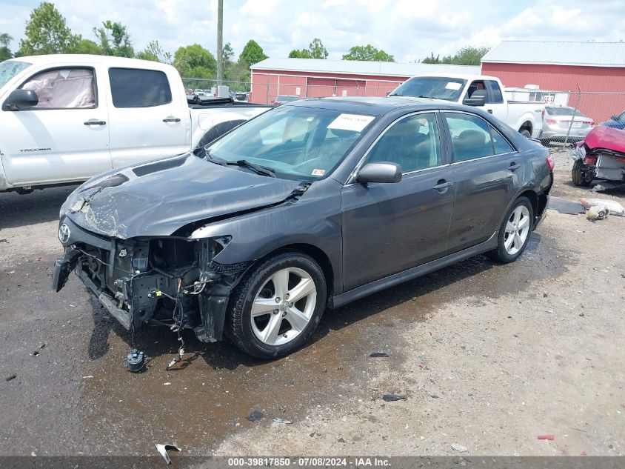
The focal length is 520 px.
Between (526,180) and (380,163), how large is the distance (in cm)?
244

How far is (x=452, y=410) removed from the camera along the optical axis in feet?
10.7

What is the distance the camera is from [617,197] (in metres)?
10.1

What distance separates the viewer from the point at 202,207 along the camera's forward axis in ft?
10.9

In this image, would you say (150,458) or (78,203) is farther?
(78,203)

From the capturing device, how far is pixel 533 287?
5.33 m

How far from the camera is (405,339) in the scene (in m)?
4.11

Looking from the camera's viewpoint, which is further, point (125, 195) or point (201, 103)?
point (201, 103)

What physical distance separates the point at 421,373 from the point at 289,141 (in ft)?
6.98

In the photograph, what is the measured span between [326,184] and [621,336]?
9.29 feet

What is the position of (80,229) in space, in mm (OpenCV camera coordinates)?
(-1584, -35, 3560)

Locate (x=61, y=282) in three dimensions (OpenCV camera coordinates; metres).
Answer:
(-1.76, 0.34, 3.66)

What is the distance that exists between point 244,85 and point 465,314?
28698mm

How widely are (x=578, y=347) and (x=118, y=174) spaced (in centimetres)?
392

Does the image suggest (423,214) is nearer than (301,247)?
No

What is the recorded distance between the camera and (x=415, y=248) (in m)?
4.46

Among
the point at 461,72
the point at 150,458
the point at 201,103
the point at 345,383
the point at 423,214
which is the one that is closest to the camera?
the point at 150,458

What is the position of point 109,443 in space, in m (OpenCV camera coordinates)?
(-1.10, 1.14, 2.84)

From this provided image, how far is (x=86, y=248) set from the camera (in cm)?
367

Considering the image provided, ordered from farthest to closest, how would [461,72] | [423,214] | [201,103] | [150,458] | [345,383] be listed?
[461,72]
[201,103]
[423,214]
[345,383]
[150,458]

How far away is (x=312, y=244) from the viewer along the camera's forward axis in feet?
11.9

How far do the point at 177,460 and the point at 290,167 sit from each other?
219cm

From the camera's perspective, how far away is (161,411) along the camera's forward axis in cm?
312
